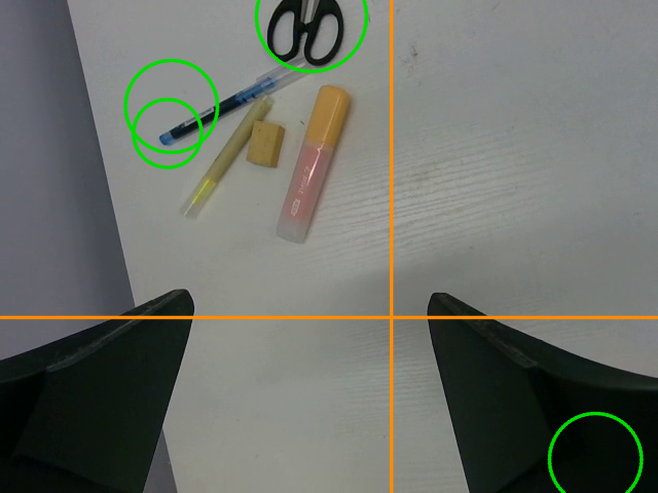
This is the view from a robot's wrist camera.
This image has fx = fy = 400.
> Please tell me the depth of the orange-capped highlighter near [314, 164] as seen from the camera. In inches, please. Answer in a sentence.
That's 11.7 inches.
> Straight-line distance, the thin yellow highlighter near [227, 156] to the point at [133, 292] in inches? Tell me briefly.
Looks like 6.2 inches.
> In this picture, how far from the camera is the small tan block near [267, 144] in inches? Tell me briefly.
12.2 inches.
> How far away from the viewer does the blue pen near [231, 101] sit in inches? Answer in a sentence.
I'd say 12.6 inches.
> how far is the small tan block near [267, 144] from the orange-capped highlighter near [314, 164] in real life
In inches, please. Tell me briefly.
Straight line: 1.7 inches.
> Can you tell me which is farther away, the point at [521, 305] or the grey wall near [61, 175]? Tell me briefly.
The grey wall near [61, 175], by depth.
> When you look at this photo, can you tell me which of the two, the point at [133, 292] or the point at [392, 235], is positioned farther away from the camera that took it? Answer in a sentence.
My answer is the point at [133, 292].
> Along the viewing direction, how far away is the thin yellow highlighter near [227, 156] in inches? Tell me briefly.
12.7 inches.
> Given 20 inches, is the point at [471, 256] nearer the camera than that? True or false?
true
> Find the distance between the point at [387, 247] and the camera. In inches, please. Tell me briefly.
Somewhere near 11.7 inches.
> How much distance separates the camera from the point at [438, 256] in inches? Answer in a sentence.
It's 11.3 inches away.
